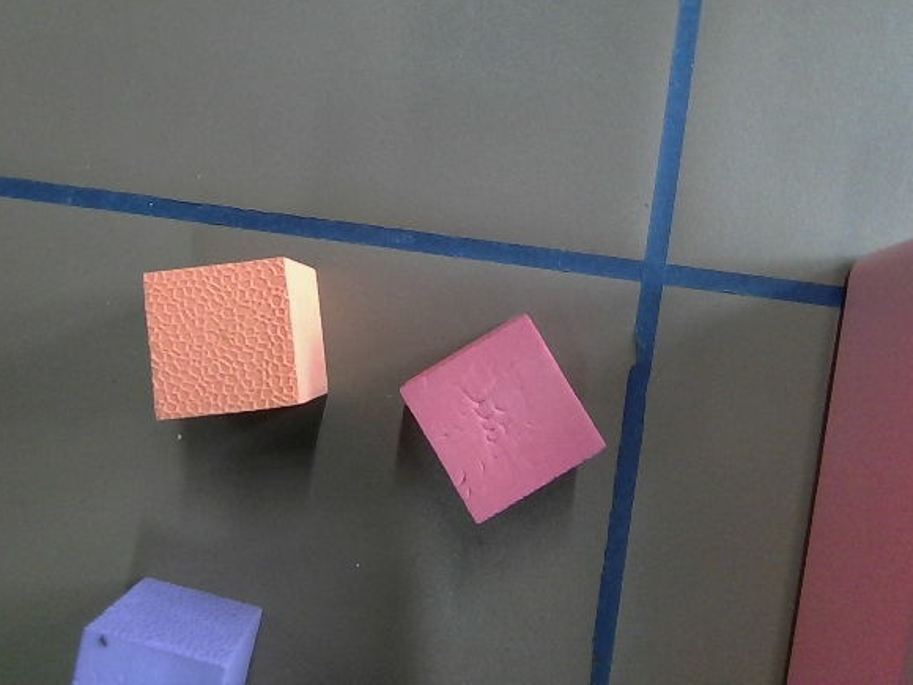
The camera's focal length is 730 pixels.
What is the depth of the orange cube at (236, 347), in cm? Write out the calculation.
True size ≈ 6.0 cm
Edge pixels: (227, 263), (243, 412)
Size in the image = sqrt((243 - 227)^2 + (412 - 263)^2) = 150 px
Depth = focal length * true size / size in the image = 730 * 6.0 / 150 = 29.2 cm
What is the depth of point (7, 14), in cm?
36.5
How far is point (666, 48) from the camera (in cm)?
34.5
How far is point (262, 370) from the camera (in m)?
0.291
